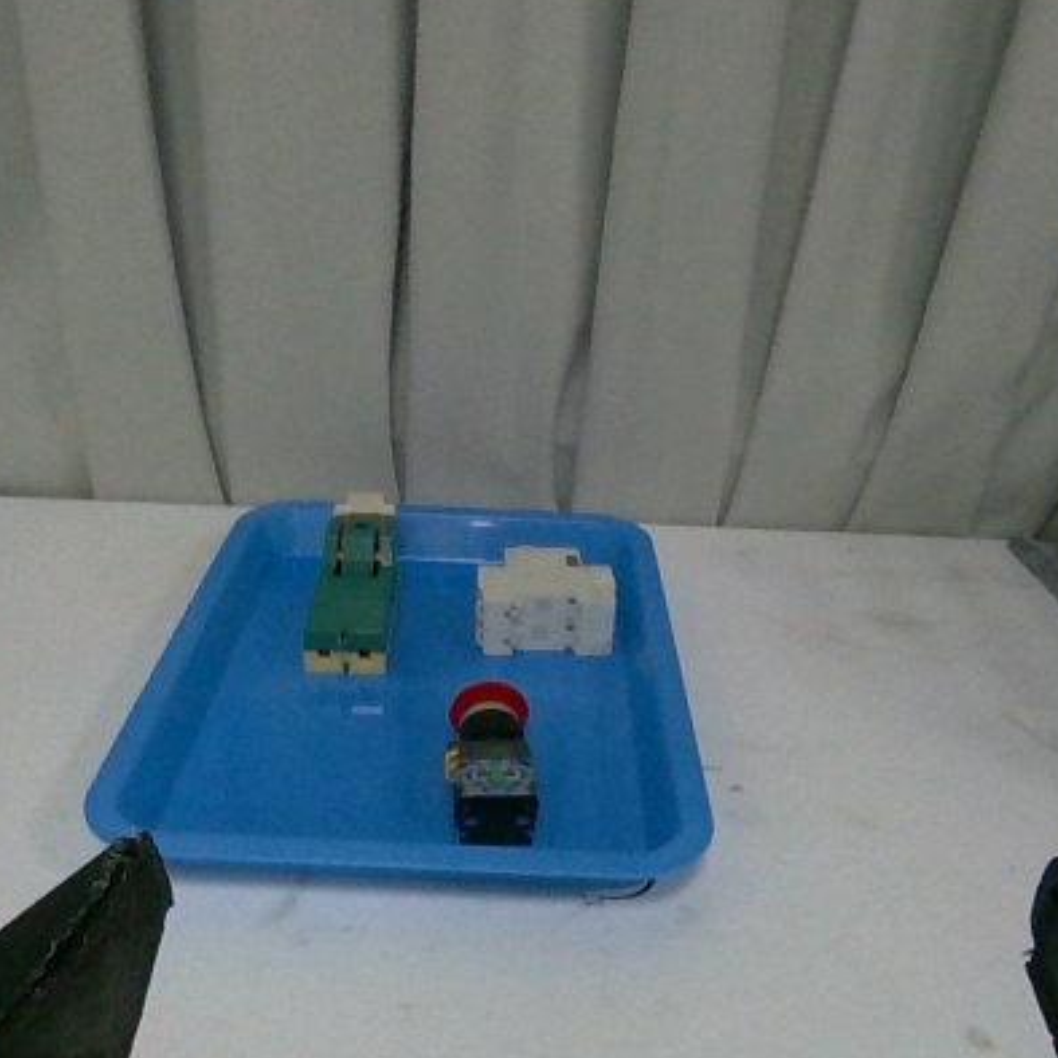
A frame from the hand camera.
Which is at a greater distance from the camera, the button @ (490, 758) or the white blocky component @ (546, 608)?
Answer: That would be the white blocky component.
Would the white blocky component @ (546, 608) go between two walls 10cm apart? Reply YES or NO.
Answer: YES.
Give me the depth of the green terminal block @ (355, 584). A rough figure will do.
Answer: I'd estimate 61cm.
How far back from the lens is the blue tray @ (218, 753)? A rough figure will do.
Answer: Roughly 52cm.
